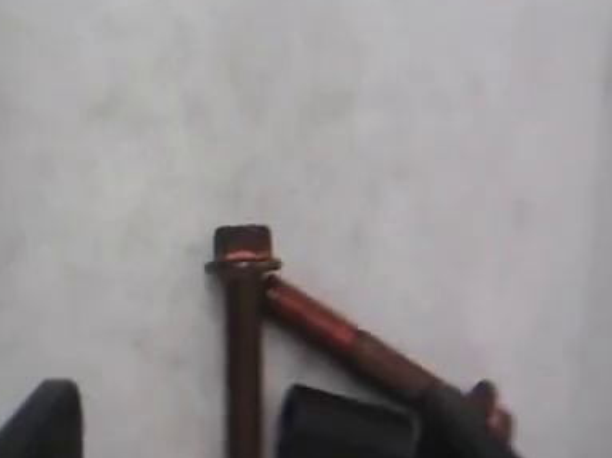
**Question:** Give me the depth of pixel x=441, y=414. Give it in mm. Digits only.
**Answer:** 114

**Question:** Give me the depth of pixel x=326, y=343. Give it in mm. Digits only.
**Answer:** 179

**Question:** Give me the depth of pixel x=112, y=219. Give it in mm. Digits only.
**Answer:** 180

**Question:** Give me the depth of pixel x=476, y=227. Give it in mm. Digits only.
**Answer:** 192

